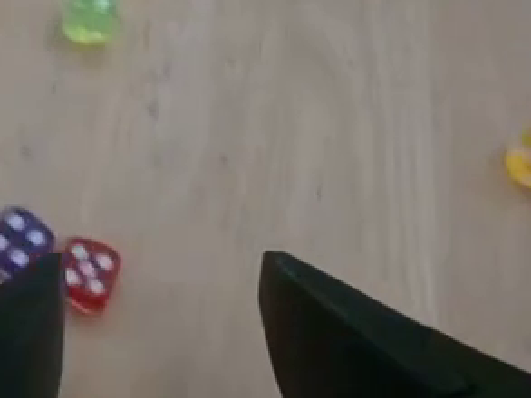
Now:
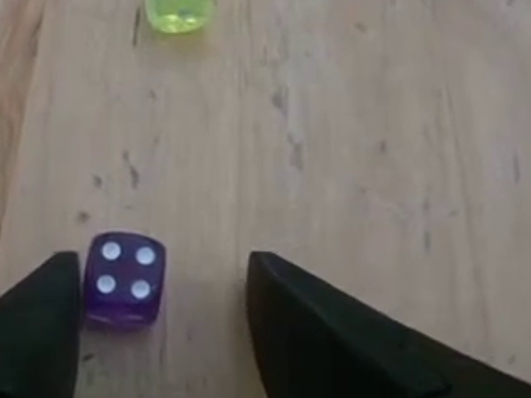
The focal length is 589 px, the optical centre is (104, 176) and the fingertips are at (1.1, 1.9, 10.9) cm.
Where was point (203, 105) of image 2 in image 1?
[93, 104]
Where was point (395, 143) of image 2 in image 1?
[234, 157]
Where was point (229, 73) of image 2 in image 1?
[118, 82]
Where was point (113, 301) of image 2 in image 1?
[0, 259]
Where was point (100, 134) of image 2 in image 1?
[6, 114]
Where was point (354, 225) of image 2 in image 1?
[189, 215]
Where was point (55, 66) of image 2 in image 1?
out of view
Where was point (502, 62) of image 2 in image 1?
[331, 108]
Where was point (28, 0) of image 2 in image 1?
out of view
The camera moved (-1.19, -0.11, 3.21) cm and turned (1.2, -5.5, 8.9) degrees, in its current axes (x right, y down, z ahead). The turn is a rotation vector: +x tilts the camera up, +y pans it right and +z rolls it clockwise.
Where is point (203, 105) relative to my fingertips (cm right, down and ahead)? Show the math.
Same point in image 1: (93, 104)
Lens distortion: small
Corrected for the turn = (93, 104) rotated by (-1.2, 5.5, -8.9) degrees = (139, 115)
Disparity in x = 139 - 203 = -64 px
Pixels from centre = 139 - 104 = 35 px
Depth = (focal length * move right - pixels from centre * move ahead) / disparity = (589 * (-1.19) - 35 * 3.21) / (-64) = (-700.91 - 112.35) / (-64) = -813.26 / (-64) = 12.7 cm
Right of the camera = (x - centre x) * depth / focal length = (203 - 104) * 12.7 / 589 = 2.1 cm
Down from the camera = (y - centre y) * depth / focal length = (105 - 176) * 12.7 / 589 = -1.5 cm
Offset = (right, down, depth) - fingertips = (2.1, -1.5, 12.7) - (1.1, 1.9, 10.9) = (1.0, -3.4, 1.8) cm
Is that point where the fingertips would close? no
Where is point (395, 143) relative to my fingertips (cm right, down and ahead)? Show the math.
Same point in image 1: (234, 157)
Lens distortion: small
Corrected for the turn = (234, 157) rotated by (-1.2, 5.5, -8.9) degrees = (291, 144)
Disparity in x = 291 - 395 = -104 px
Pixels from centre = 291 - 104 = 187 px
Depth = (focal length * move right - pixels from centre * move ahead) / disparity = (589 * (-1.19) - 187 * 3.21) / (-104) = (-700.91 - 600.27) / (-104) = -1301.18 / (-104) = 12.5 cm
Right of the camera = (x - centre x) * depth / focal length = (395 - 104) * 12.5 / 589 = 6.2 cm
Down from the camera = (y - centre y) * depth / focal length = (143 - 176) * 12.5 / 589 = -0.7 cm
Offset = (right, down, depth) - fingertips = (6.2, -0.7, 12.5) - (1.1, 1.9, 10.9) = (5.1, -2.6, 1.6) cm
Is that point where the fingertips would close? no
